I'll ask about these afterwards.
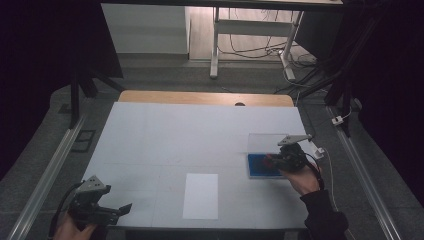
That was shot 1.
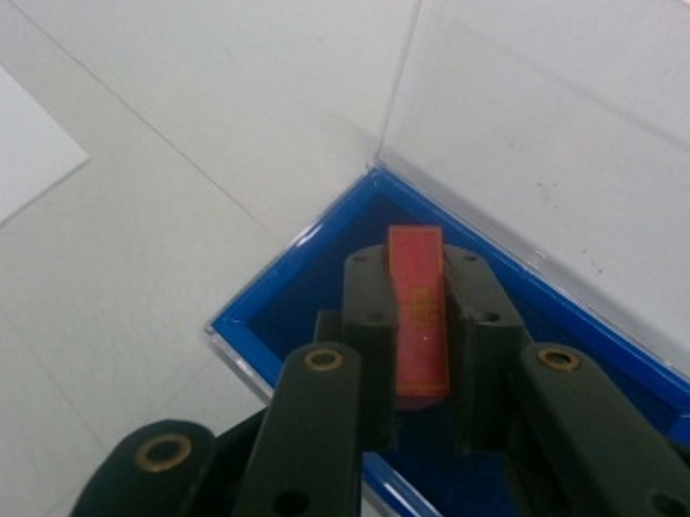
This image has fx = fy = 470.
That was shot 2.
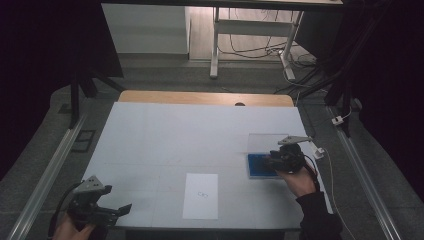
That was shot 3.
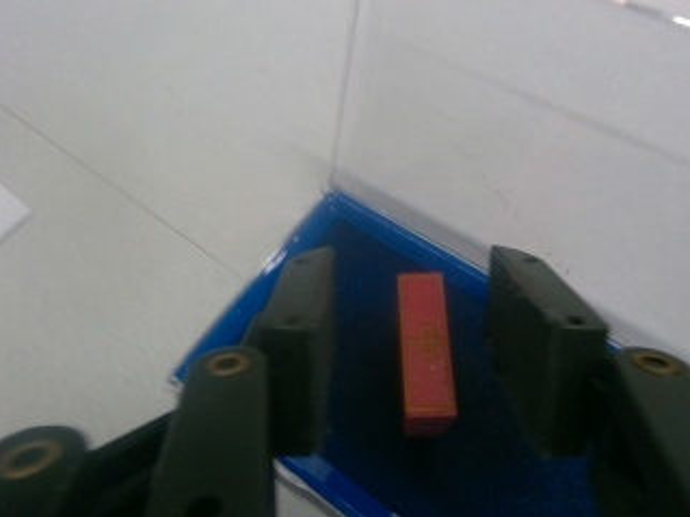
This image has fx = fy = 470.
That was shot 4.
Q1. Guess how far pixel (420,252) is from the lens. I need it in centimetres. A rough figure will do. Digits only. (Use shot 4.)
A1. 16

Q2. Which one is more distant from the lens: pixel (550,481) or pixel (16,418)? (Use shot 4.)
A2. pixel (16,418)

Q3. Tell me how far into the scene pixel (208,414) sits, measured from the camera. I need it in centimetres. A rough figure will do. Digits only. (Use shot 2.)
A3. 16

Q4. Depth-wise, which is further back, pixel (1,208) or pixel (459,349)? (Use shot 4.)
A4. pixel (1,208)

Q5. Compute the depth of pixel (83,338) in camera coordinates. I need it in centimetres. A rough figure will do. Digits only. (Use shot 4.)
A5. 17

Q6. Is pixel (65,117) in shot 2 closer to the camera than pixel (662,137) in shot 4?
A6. No

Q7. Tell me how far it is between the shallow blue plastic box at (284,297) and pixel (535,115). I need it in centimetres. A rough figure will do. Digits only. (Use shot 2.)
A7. 13

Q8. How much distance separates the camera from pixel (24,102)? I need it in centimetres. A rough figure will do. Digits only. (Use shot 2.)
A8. 23

